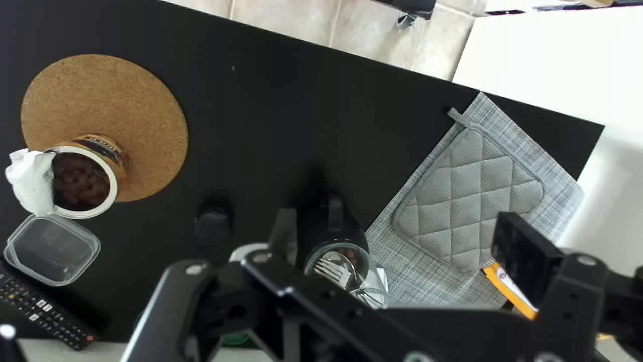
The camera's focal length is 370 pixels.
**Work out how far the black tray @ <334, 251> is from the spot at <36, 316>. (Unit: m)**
I can't find the black tray in this picture.

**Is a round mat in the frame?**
Yes.

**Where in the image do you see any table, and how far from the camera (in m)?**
<302, 126>, 0.50 meters

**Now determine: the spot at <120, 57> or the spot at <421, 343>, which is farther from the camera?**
The spot at <120, 57>.

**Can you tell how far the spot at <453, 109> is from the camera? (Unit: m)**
0.53 meters.

